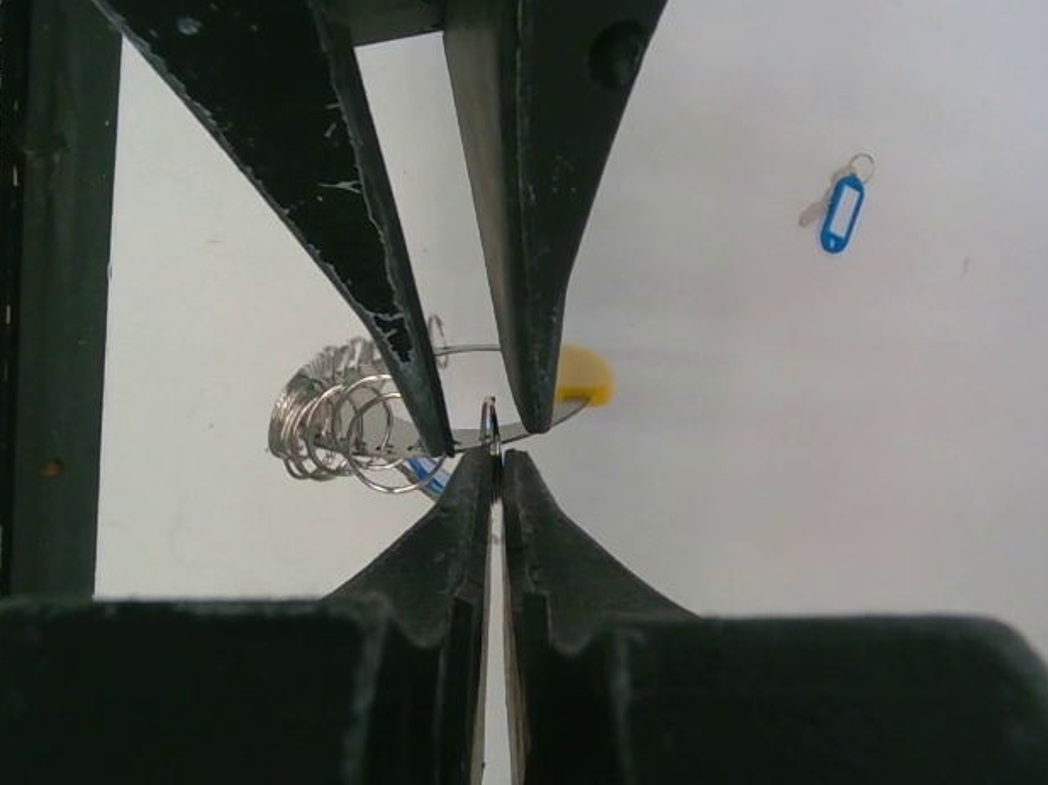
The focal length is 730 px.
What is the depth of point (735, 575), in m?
0.45
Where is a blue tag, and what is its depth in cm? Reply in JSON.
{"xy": [845, 204], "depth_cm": 44.9}
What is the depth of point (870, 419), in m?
0.48
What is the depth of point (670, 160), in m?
0.40
